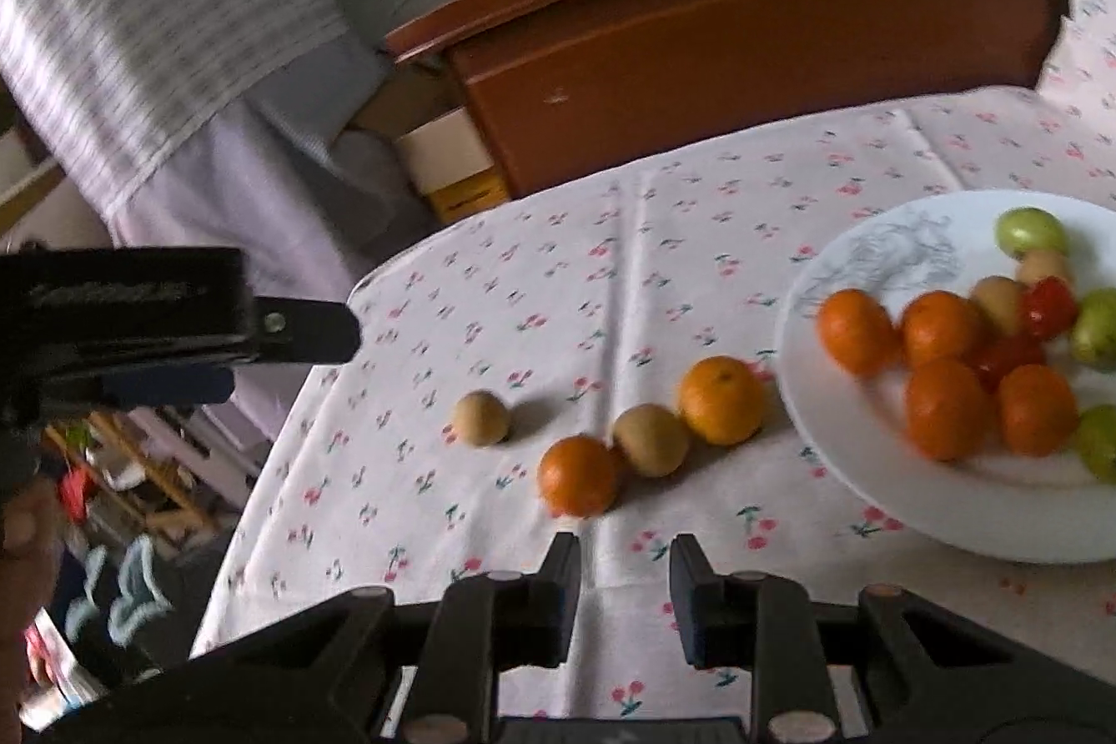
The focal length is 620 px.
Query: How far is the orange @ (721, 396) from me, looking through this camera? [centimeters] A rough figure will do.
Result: about 22cm
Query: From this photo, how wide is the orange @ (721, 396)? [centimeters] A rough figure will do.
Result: about 3cm
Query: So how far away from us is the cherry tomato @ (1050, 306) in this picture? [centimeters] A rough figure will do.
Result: about 18cm
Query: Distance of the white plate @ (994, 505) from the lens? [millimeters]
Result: about 165mm
